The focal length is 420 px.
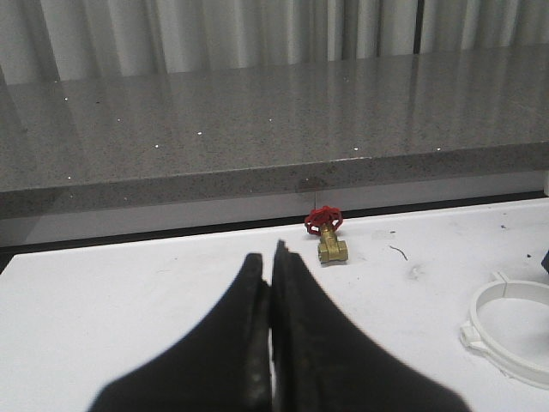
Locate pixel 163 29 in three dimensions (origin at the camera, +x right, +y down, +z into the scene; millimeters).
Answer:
(-278, -390, 1051)

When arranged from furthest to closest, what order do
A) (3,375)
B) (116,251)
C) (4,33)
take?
1. (4,33)
2. (116,251)
3. (3,375)

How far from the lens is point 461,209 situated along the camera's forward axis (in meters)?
0.624

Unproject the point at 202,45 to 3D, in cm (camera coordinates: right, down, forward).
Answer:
(-18.9, -37.1, 110.5)

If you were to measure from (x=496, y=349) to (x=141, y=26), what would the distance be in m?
1.029

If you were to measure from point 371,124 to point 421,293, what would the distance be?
30.8 centimetres

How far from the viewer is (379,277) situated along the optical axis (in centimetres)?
50.0

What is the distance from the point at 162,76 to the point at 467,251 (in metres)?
0.847

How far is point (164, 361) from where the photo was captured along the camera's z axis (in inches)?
2.66

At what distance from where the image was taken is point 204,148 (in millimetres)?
638

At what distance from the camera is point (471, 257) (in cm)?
52.3

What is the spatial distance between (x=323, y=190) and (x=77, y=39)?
818 mm

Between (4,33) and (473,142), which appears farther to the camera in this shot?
(4,33)

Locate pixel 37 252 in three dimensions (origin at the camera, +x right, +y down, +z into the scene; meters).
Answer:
(-0.326, 0.090, 0.581)

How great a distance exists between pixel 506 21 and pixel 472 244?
35.30 inches

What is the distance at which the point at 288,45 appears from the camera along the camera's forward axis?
3.594 ft

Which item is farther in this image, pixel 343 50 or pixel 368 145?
pixel 343 50

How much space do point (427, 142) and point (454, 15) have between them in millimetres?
722

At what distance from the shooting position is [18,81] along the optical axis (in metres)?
1.103

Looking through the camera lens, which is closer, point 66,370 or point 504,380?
point 504,380

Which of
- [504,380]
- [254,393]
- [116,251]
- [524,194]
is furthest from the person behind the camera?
[524,194]

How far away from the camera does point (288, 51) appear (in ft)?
3.627

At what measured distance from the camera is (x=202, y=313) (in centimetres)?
46.3
